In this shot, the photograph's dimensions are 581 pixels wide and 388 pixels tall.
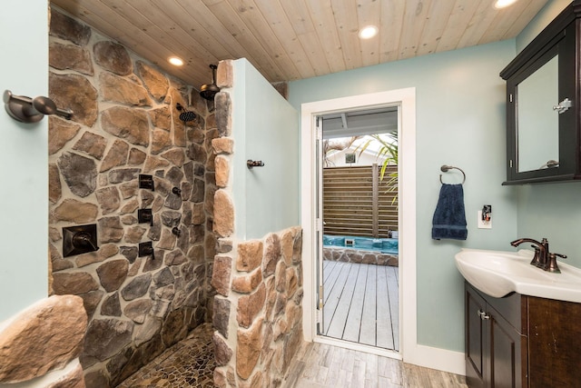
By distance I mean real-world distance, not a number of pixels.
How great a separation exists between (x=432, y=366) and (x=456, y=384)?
6.7 inches

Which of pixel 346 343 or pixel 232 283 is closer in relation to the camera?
pixel 232 283

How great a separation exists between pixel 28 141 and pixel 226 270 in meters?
0.99

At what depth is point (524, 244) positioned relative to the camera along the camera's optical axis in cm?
158

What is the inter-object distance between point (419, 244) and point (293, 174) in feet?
3.98

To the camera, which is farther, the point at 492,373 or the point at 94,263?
the point at 94,263

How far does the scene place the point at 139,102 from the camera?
184 cm

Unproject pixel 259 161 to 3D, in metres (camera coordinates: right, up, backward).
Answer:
(-0.19, 0.20, -1.42)

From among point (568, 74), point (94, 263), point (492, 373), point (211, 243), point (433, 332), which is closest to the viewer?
point (568, 74)

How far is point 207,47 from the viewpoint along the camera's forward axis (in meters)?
1.73

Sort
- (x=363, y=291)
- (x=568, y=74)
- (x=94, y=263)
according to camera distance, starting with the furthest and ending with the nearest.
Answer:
(x=363, y=291) → (x=94, y=263) → (x=568, y=74)

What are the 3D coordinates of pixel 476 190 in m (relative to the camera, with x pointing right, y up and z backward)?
(1.41, 0.03, -1.73)

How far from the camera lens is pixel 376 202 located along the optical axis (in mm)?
5102

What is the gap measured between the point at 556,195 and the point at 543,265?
0.41 m

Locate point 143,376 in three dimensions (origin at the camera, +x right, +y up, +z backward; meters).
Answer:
(-1.14, -1.42, -1.77)

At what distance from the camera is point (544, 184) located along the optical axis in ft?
4.42

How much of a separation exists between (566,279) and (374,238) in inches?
155

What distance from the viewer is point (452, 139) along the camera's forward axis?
70.2 inches

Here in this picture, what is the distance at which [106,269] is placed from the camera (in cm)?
162

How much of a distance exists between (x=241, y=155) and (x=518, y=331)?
163 cm

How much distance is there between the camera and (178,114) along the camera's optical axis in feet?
7.18

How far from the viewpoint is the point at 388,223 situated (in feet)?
16.4
